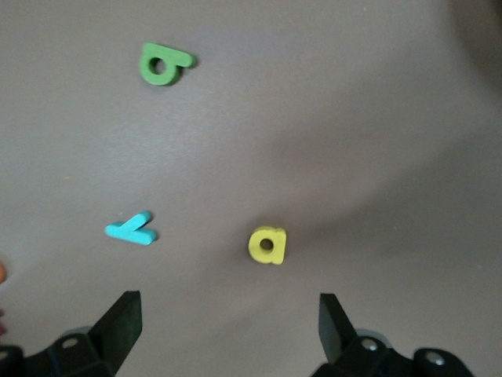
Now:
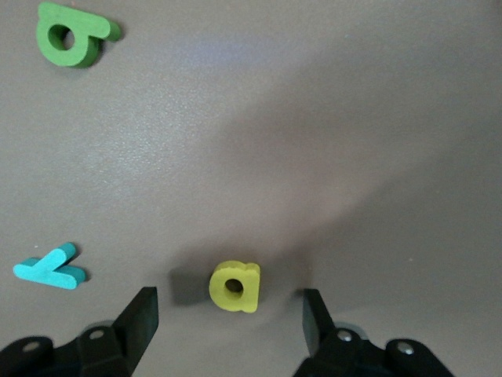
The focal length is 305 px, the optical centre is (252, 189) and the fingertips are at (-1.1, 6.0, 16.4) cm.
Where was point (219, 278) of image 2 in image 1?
[256, 238]
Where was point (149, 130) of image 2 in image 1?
[211, 130]
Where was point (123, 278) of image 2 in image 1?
[184, 238]
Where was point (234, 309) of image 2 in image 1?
[266, 261]
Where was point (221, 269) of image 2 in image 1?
[258, 231]
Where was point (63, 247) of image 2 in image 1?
[142, 213]
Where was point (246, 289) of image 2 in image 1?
[275, 246]
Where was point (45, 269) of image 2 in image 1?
[128, 230]
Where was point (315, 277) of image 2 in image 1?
[326, 239]
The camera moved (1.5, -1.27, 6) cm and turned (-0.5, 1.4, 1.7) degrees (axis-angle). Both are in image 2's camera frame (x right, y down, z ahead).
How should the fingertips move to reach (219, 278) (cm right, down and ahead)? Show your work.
In image 1: (256, 238)
Lens distortion: small
Corrected for the turn = (256, 238) rotated by (0.5, -1.4, -1.7) degrees = (250, 235)
Shift in y = 235 - 278 = -43 px
Pixels from centre = 235 - 189 = 46 px
Depth = (focal length × move down - pixels from centre × move ahead) / shift = (305 × (-1.27) - 46 × 6) / (-43) = (-387.35 - 276) / (-43) = -663.35 / (-43) = 15.4 cm
Right of the camera = (x - centre x) × depth / focal length = (219 - 252) × 15.4 / 305 = -1.7 cm
Down from the camera = (y - centre y) × depth / focal length = (278 - 189) × 15.4 / 305 = 4.5 cm
From the fingertips = (right, down, depth) - fingertips = (-1.7, 4.5, 15.4) - (-1.1, 6.0, 16.4) = (-0.6, -1.5, -1.0) cm
Would closing now pinch that exact spot? maybe
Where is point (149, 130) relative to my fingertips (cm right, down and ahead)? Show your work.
In image 1: (211, 130)
Lens distortion: small
Corrected for the turn = (211, 130) rotated by (0.5, -1.4, -1.7) degrees = (202, 128)
Shift in x = 202 - 149 = 53 px
Pixels from centre = 202 - 252 = -50 px
Depth = (focal length × move right - pixels from centre × move ahead) / shift = (305 × 1.5 - (-50) × 6) / 53 = (457.5 - (-300)) / 53 = 757.5 / 53 = 14.3 cm
Right of the camera = (x - centre x) × depth / focal length = (149 - 252) × 14.3 / 305 = -4.8 cm
Down from the camera = (y - centre y) × depth / focal length = (130 - 189) × 14.3 / 305 = -2.8 cm
From the fingertips = (right, down, depth) - fingertips = (-4.8, -2.8, 14.3) - (-1.1, 6.0, 16.4) = (-3.7, -8.8, -2.1) cm
Would closing now pinch that exact spot? no
